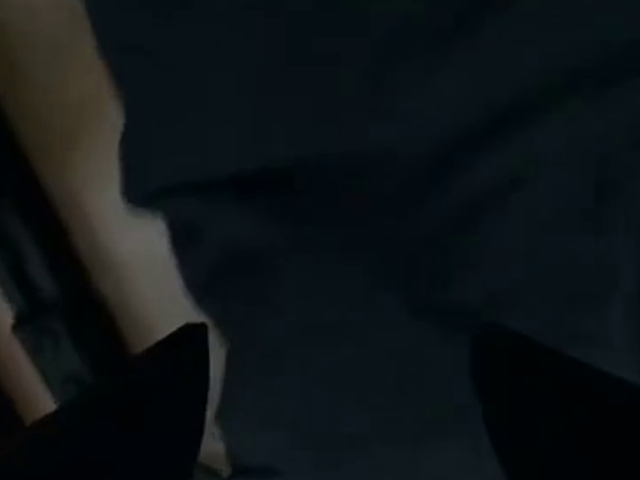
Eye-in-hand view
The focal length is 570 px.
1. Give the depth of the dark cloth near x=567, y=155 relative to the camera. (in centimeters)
About 15.4 centimeters
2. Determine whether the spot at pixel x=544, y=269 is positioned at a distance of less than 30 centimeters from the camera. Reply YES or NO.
YES
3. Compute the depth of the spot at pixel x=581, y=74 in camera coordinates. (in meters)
About 0.145 meters
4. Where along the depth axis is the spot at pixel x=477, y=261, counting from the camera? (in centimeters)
About 16.6 centimeters
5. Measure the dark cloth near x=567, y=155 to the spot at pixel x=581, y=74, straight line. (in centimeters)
About 2.1 centimeters
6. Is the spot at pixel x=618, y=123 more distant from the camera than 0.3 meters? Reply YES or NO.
NO
